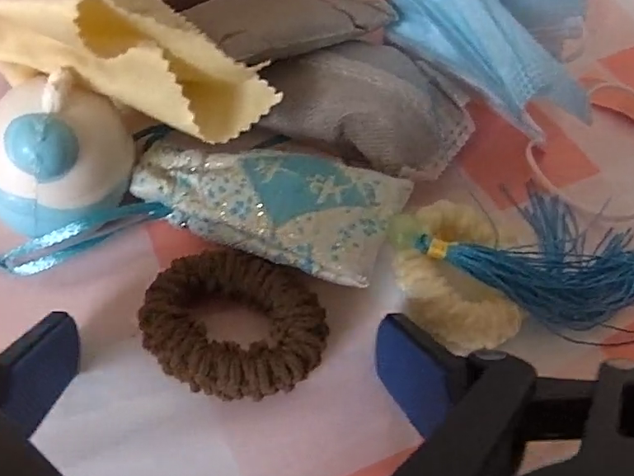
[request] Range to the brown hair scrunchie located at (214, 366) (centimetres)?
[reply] The brown hair scrunchie located at (214, 366) sits about 14.5 cm away.
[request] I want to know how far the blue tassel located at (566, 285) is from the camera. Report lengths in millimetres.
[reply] About 156 mm.
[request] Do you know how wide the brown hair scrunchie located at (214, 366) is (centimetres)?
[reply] About 4.8 cm, judging by the image.
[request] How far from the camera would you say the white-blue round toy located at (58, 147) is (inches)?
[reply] Approximately 6.1 in.
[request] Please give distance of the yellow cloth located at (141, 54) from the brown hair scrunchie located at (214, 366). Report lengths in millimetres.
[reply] It's about 84 mm.
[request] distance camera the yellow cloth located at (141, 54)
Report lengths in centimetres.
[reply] The yellow cloth located at (141, 54) sits about 16.3 cm away.
